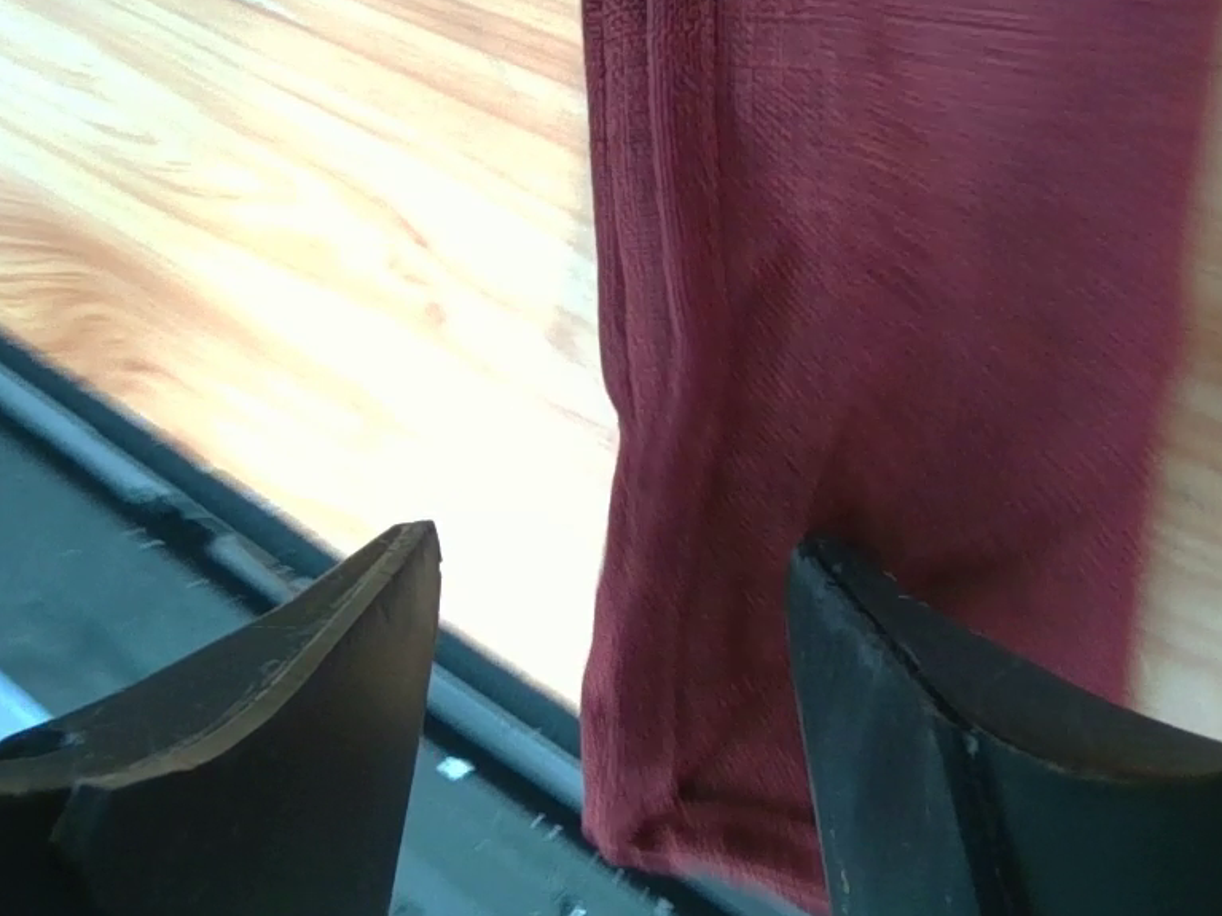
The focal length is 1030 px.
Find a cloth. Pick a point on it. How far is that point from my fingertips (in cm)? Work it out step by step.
Where the fingertips would meet: at (607, 550), depth ≈ 14.9 cm
Cloth: at (904, 58), depth ≈ 13.2 cm
Ahead = object depth − fingertip depth = 13.2 − 14.9 = -1.7 cm
Right of the fingertips ≈ 3.8 cm
Down from the fingertips ≈ -6.5 cm
Distance = √(ahead² + right² + down²) = √((-1.7)² + 3.8² + (-6.5)²) = 7.7 cm
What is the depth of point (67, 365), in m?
0.283
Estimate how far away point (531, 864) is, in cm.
24.7
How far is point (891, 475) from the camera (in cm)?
15.4
